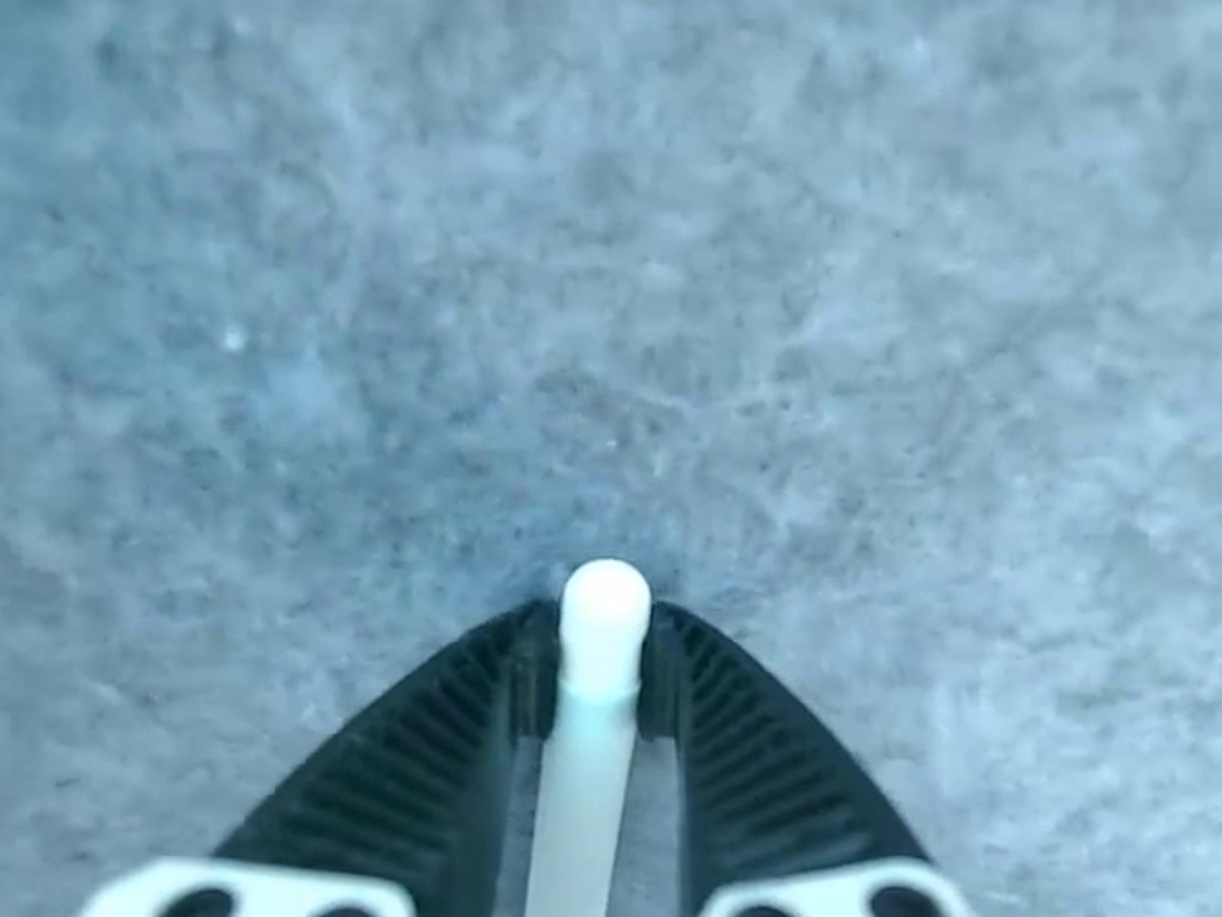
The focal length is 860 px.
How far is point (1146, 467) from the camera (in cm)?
10.7
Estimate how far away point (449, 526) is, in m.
0.110
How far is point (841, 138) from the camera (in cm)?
9.2
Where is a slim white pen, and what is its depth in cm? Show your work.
Location: (606, 591)
Opposite edges: (550, 735), (632, 746)
Apparent span = √((632 − 550)² + (746 − 735)²) = 83 px
Real span ≈ 1.1 cm
Distance from the camera = focal length × real span / apparent span = 860 × 1.1 / 83 = 11.4 cm
